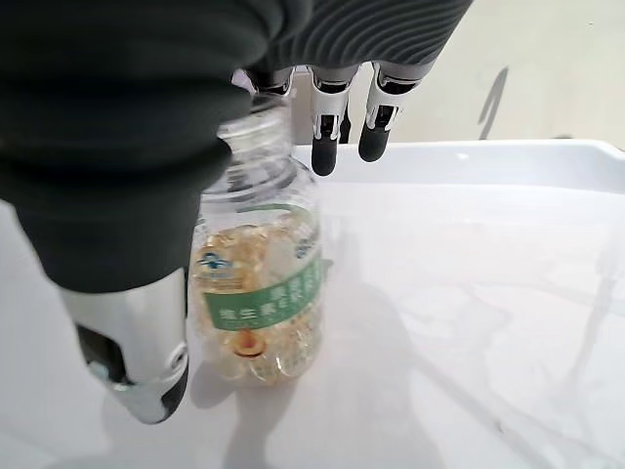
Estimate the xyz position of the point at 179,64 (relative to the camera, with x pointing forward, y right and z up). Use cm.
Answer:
(4.2, -1.8, 2.4)

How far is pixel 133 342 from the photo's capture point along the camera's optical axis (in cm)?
6.6

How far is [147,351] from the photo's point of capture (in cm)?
6.9

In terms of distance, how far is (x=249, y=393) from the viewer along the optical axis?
4.92 inches

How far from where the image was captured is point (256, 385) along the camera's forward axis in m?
0.127

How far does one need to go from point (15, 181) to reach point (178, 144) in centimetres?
2.5

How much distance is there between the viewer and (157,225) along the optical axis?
54 mm

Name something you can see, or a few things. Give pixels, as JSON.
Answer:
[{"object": "bottle", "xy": [259, 293]}]

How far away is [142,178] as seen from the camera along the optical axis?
0.048 m

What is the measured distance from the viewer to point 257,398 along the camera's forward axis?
0.123m

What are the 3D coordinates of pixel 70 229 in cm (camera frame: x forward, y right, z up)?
(5.0, -3.9, 0.1)

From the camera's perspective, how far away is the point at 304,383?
0.129 m

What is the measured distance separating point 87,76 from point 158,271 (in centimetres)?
3.5

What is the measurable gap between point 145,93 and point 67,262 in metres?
0.034

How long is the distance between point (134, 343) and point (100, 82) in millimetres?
52
